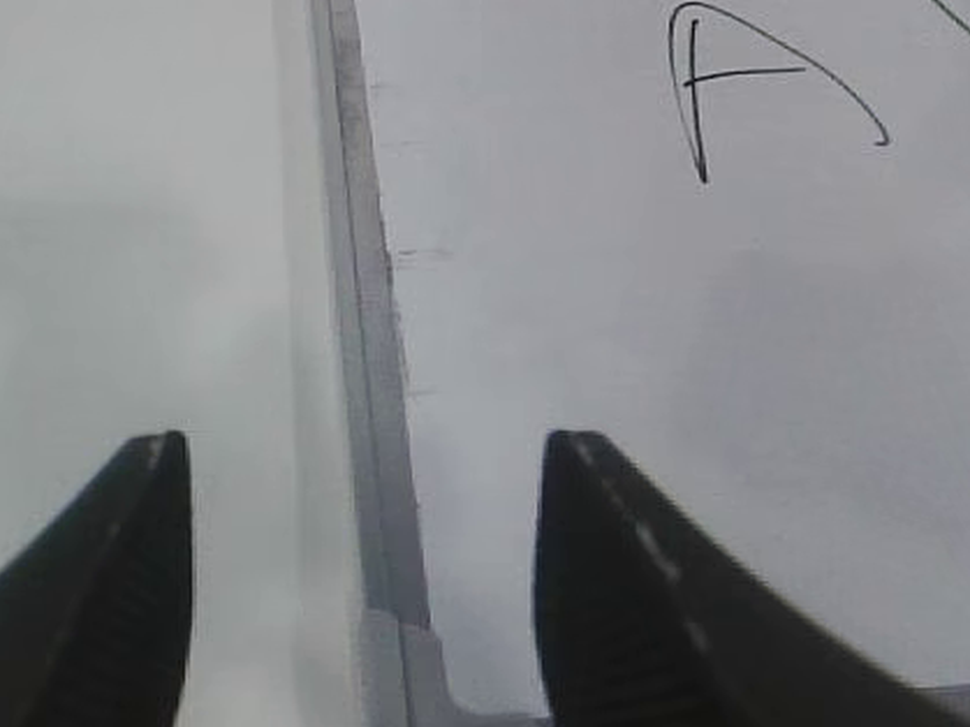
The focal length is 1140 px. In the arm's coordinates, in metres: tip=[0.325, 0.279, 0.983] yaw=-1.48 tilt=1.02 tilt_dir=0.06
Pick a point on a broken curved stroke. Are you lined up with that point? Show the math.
Broken curved stroke: at (691, 107)
Going straight down, the gripper lands: below the picture
Offset right in the picture ≈ 0.136 m
Offset up in the picture ≈ 0.248 m
Picture right, in the arm's axes = (cos(yaw), sin(yaw)) = (cos(-1.48), sin(-1.48)) = (0.091, -0.996)
Picture up, in the arm's axes = (-sin(yaw), cos(yaw)) = (0.996, 0.091)
Move = offset right * picture right + offset up * picture up = 0.136 * (0.091, -0.996) + 0.248 * (0.996, 0.091) = (0.259, -0.113) m
New position = tip + move = (0.325, 0.279) + (0.259, -0.113) = (0.584, 0.166) m
Distance to move = sqrt(0.259^2 + (-0.113)^2) = 0.283 m
Lined up (within 0.02 m)? 0.283 >= 0.02, so no
